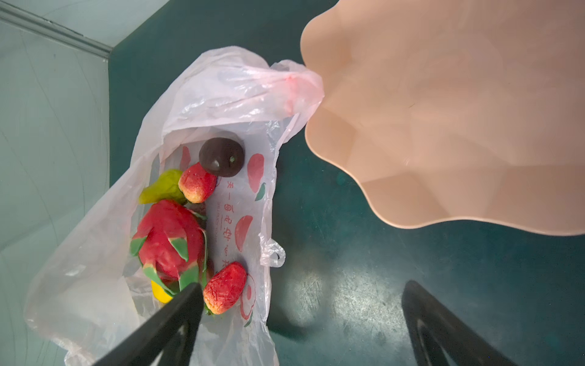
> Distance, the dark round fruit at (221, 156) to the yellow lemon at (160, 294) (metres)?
0.255 m
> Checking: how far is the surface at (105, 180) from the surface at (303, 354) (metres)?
0.726 m
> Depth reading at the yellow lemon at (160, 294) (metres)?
0.349 m
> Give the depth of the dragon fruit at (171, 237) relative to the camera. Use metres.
0.312 m
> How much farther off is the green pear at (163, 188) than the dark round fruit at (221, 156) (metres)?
0.064 m
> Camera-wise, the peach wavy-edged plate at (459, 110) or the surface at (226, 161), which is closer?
The peach wavy-edged plate at (459, 110)
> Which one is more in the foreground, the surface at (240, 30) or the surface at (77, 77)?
The surface at (240, 30)
